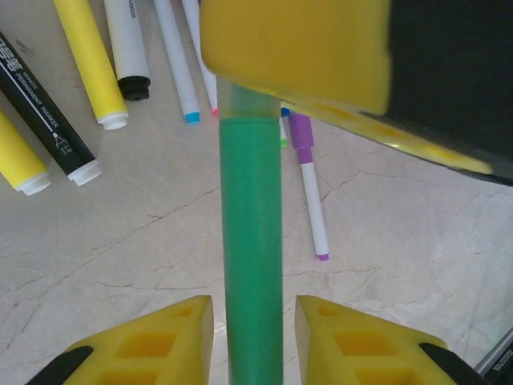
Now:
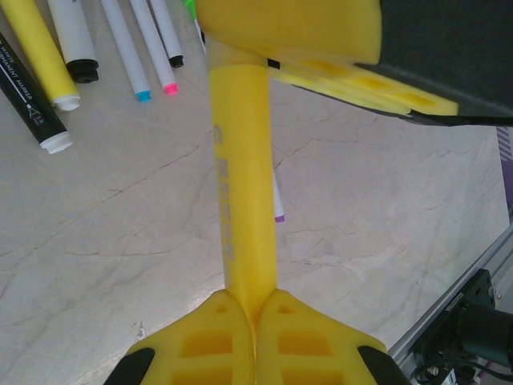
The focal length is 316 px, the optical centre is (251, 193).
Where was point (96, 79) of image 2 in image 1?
[146, 97]
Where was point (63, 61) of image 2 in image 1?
[115, 76]
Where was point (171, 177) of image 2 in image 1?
[214, 205]
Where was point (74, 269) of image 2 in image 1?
[103, 302]
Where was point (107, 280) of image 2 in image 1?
[138, 316]
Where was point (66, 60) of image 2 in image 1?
[118, 76]
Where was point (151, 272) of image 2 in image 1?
hidden
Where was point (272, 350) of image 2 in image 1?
on the gripper
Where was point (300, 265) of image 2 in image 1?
hidden
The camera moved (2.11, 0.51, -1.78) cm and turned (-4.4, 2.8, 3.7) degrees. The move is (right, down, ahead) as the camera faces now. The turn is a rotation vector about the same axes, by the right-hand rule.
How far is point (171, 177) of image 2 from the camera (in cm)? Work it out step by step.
Same point in image 1: (214, 205)
Lens distortion: small
Corrected for the turn = (214, 205) rotated by (4.4, -2.8, -3.7) degrees = (198, 184)
Shift in x = 198 - 171 = 27 px
Pixels from centre = 198 - 251 = -53 px
Depth = (focal length × move right - pixels from centre × move ahead) / shift = (316 × 2.11 - (-53) × (-1.78)) / 27 = (666.76 - 94.34) / 27 = 572.42 / 27 = 21.2 cm
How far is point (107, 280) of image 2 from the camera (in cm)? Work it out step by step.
Same point in image 1: (138, 316)
Lens distortion: small
Corrected for the turn = (138, 316) rotated by (4.4, -2.8, -3.7) degrees = (131, 298)
Shift in x = 131 - 107 = 24 px
Pixels from centre = 131 - 251 = -120 px
Depth = (focal length × move right - pixels from centre × move ahead) / shift = (316 × 2.11 - (-120) × (-1.78)) / 24 = (666.76 - 213.6) / 24 = 453.16 / 24 = 18.9 cm
